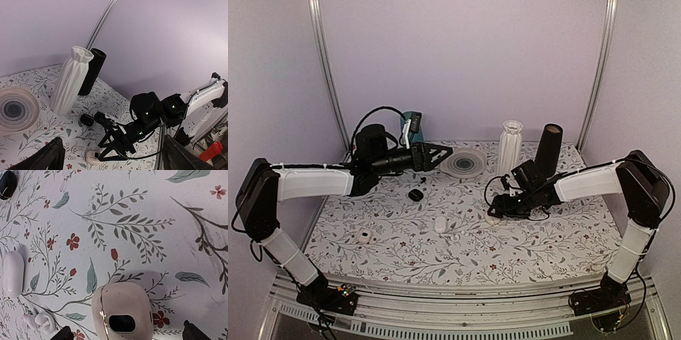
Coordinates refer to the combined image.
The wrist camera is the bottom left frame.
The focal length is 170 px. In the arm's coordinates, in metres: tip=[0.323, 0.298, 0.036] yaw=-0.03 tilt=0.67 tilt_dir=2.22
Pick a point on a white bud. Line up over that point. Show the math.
White bud: pixel (40, 321)
Where the gripper would land: (132, 331)
Gap right in the picture: about -0.118 m
Gap up in the picture: about -0.022 m, ignoring height (the point only appears above the landing spot because of the viewpoint)
Picture right, in the arm's axes = (cos(yaw), sin(yaw)) = (cos(-0.03), sin(-0.03)) = (1.000, -0.030)
Picture up, in the arm's axes = (-sin(yaw), cos(yaw)) = (0.030, 1.000)
Move = gap right * picture right + gap up * picture up = -0.118 * (1.000, -0.030) + (-0.022) * (0.030, 1.000) = (-0.119, -0.018) m
Goal = tip + move = (0.323, 0.298) + (-0.119, -0.018) = (0.204, 0.280) m
Length of the move = sqrt((-0.119)^2 + (-0.018)^2) = 0.120 m
Already lined up (within 0.02 m)? 0.120 >= 0.02, so no
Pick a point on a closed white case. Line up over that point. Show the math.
Closed white case: pixel (13, 273)
Where the gripper would land: (132, 331)
Gap right in the picture: about -0.166 m
Gap up in the picture: about 0.032 m
Picture right, in the arm's axes = (cos(yaw), sin(yaw)) = (cos(-0.03), sin(-0.03)) = (1.000, -0.030)
Picture up, in the arm's axes = (-sin(yaw), cos(yaw)) = (0.030, 1.000)
Move = gap right * picture right + gap up * picture up = -0.166 * (1.000, -0.030) + 0.032 * (0.030, 1.000) = (-0.165, 0.037) m
Goal = tip + move = (0.323, 0.298) + (-0.165, 0.037) = (0.158, 0.335) m
Length of the move = sqrt((-0.165)^2 + 0.037^2) = 0.169 m
Already lined up (within 0.02 m)? 0.169 >= 0.02, so no
